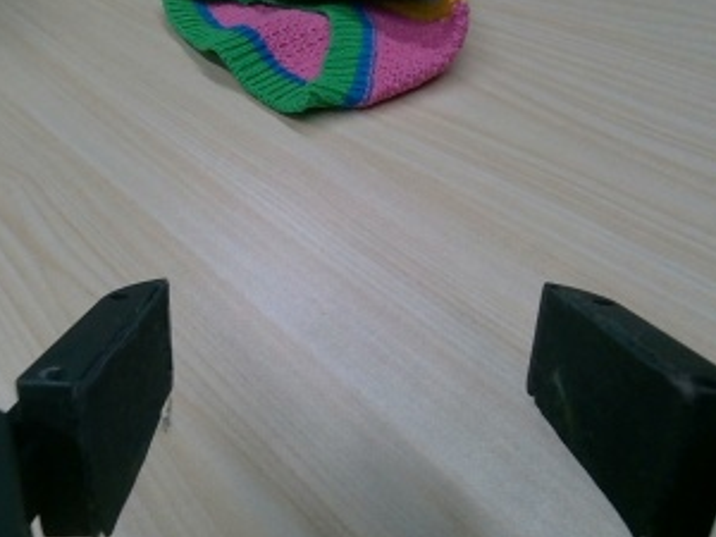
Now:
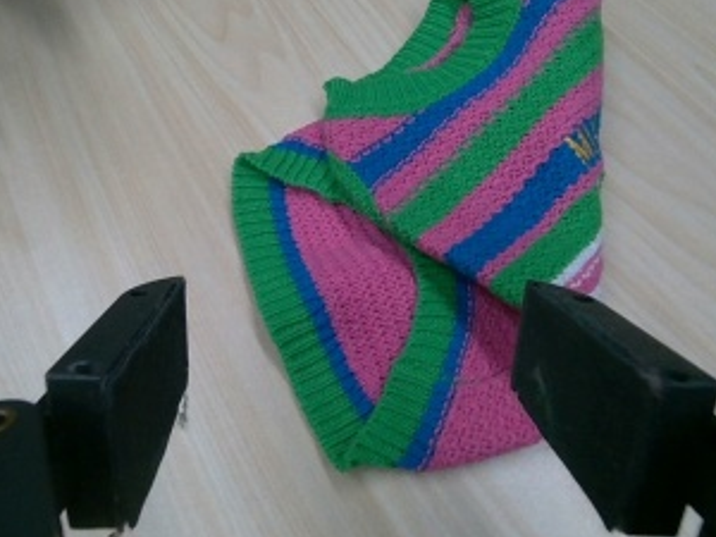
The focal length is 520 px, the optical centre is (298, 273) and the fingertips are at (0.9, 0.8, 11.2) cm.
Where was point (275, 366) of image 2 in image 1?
[229, 88]
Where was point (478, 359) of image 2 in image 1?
[386, 40]
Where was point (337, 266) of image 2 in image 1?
[262, 20]
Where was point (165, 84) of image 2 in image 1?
out of view
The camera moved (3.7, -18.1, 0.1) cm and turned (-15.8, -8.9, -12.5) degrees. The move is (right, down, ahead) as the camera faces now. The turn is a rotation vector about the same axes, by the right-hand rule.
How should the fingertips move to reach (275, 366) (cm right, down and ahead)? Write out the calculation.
In image 1: (229, 88)
Lens distortion: small
Corrected for the turn = (229, 88) rotated by (15.8, 8.9, 12.5) degrees = (371, -98)
Parallax in y = -98 − 366 = -464 px
Pixels from centre = -98 − 273 = -371 px
Depth = (focal length × move down − pixels from centre × move ahead) / parallax = (520 × (-18.1) − (-371) × 0.1) / (-464) = (-9412 − (-37.1)) / (-464) = -9374.9 / (-464) = 20.2 cm
Right of the camera = (x − centre x) × depth / focal length = (275 − 298) × 20.2 / 520 = -0.9 cm
Down from the camera = (y − centre y) × depth / focal length = (366 − 273) × 20.2 / 520 = 3.6 cm
Offset = (right, down, depth) − fingertips = (-0.9, 3.6, 20.2) − (0.9, 0.8, 11.2) = (-1.8, 2.8, 9.0) cm
Between the fingers? no
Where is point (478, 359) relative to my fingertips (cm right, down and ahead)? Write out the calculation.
In image 1: (386, 40)
Lens distortion: small
Corrected for the turn = (386, 40) rotated by (15.8, 8.9, 12.5) degrees = (577, -138)
Parallax in y = -138 − 359 = -497 px
Pixels from centre = -138 − 273 = -411 px
Depth = (focal length × move down − pixels from centre × move ahead) / parallax = (520 × (-18.1) − (-411) × 0.1) / (-497) = (-9412 − (-41.1)) / (-497) = -9370.9 / (-497) = 18.9 cm
Right of the camera = (x − centre x) × depth / focal length = (478 − 298) × 18.9 / 520 = 6.5 cm
Down from the camera = (y − centre y) × depth / focal length = (359 − 273) × 18.9 / 520 = 3.1 cm
Offset = (right, down, depth) − fingertips = (6.5, 3.1, 18.9) − (0.9, 0.8, 11.2) = (5.6, 2.3, 7.7) cm
Between the fingers? no
